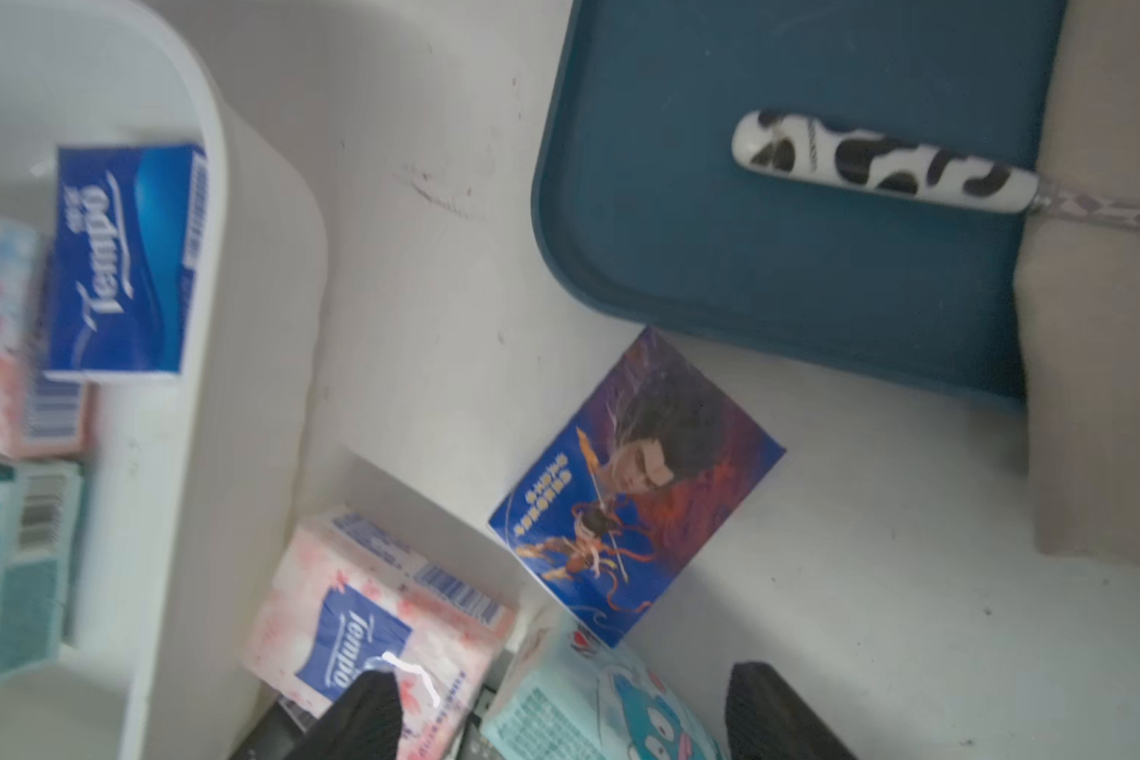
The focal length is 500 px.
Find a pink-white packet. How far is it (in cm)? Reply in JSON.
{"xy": [363, 607], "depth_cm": 15.2}
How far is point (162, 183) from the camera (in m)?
0.160
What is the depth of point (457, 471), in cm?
16.7
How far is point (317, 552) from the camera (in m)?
0.155
